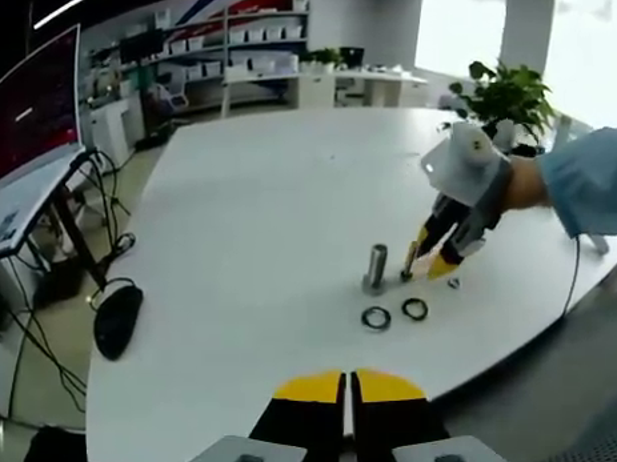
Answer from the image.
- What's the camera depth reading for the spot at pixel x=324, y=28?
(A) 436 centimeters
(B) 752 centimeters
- (A) 436 centimeters
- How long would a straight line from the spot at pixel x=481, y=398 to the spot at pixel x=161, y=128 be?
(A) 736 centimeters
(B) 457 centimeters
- (B) 457 centimeters
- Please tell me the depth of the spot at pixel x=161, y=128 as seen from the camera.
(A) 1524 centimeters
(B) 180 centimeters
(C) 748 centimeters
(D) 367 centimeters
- (D) 367 centimeters
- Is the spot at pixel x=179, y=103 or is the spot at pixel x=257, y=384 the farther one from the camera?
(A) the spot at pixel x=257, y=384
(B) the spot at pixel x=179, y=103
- (B) the spot at pixel x=179, y=103
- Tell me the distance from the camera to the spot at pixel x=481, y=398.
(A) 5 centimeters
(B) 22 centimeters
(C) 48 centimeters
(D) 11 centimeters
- (B) 22 centimeters
